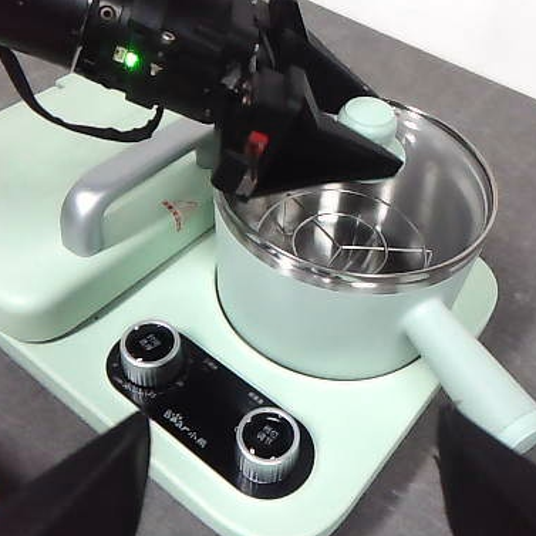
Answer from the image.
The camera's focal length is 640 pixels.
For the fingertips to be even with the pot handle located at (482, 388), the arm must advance 159 mm.
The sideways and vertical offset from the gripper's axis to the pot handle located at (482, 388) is 89 mm right and 87 mm down.
